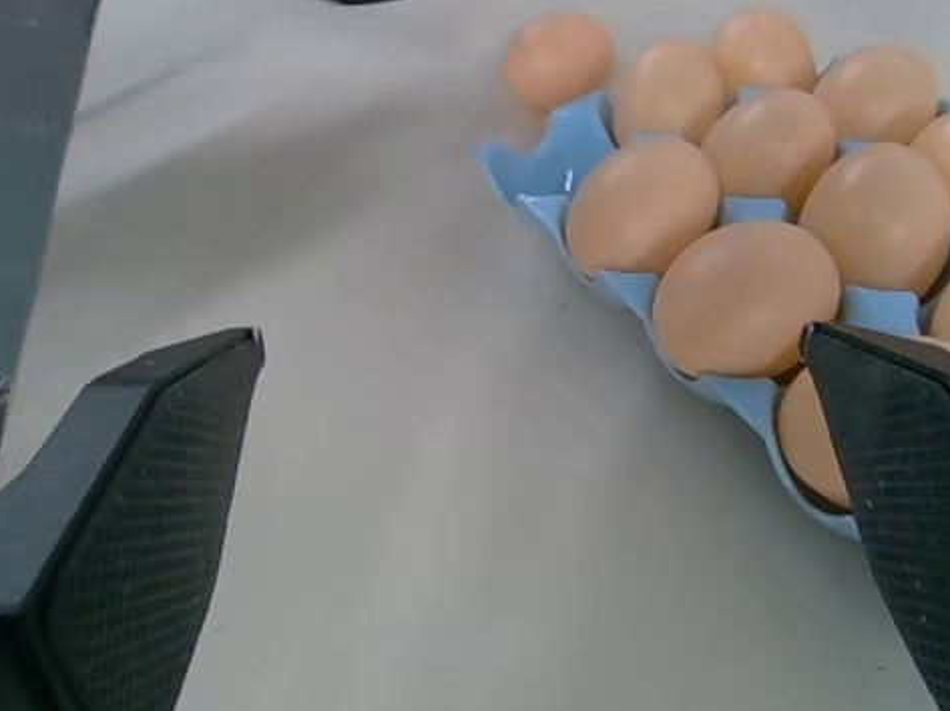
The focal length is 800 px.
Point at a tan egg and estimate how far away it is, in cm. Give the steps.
Location: (738, 298)
Edge pixels: (655, 299), (838, 299)
Size in the image = 838 − 655 = 183 px
Real size ≈ 4.4 cm
Distance = focal length × real size / size in the image = 800 × 4.4 / 183 = 19.2 cm
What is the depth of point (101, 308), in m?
0.285
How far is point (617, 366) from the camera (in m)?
0.241
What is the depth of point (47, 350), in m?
0.274
